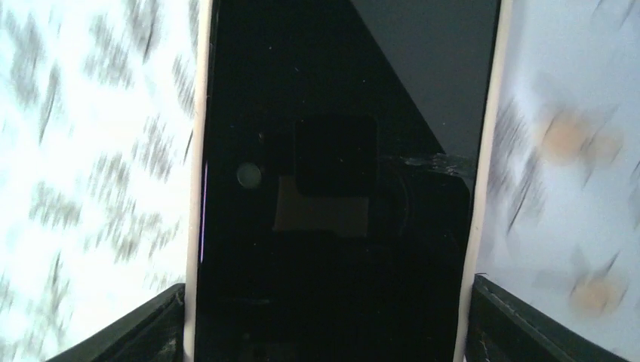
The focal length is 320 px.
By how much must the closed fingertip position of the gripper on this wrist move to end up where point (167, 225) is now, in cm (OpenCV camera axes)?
(-5.0, -2.1, 0.4)

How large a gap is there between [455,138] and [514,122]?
0.068 feet

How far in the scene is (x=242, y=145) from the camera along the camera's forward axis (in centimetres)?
8.6

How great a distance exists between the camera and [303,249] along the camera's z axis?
0.290 feet

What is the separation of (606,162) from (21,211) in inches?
6.96

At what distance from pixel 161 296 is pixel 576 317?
118 millimetres

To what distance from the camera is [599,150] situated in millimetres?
90

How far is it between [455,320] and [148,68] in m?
0.115

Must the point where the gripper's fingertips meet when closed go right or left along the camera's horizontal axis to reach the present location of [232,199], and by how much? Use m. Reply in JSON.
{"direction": "left", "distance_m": 0.026}

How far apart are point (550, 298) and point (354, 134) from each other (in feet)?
0.248

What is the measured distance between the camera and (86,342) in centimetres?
6.2

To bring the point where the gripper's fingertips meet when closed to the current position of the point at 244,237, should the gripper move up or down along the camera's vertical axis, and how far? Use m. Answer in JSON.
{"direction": "up", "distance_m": 0.019}

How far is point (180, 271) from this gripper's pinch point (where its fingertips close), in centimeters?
4.7

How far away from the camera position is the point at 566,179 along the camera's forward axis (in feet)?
0.300

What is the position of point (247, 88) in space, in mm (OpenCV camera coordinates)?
(-19, -25, 86)

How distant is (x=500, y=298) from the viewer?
7.7 cm

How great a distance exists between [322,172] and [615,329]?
3.84 inches

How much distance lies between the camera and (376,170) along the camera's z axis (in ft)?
0.284

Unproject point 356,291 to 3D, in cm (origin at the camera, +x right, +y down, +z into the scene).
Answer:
(1.0, 3.0, 8.9)

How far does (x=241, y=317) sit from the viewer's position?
9.0cm

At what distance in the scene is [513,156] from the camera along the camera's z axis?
92mm

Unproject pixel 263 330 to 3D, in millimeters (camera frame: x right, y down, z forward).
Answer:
(-16, 41, 90)
